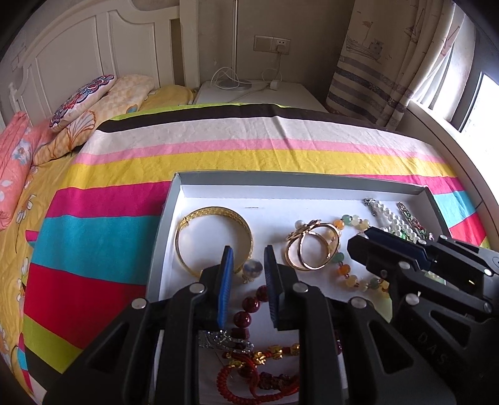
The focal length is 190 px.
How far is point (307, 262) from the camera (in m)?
0.137
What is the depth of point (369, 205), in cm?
17.7
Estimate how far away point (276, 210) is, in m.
0.166
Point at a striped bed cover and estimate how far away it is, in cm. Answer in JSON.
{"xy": [218, 156], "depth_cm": 21.2}
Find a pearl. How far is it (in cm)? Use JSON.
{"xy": [252, 268], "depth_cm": 12.4}
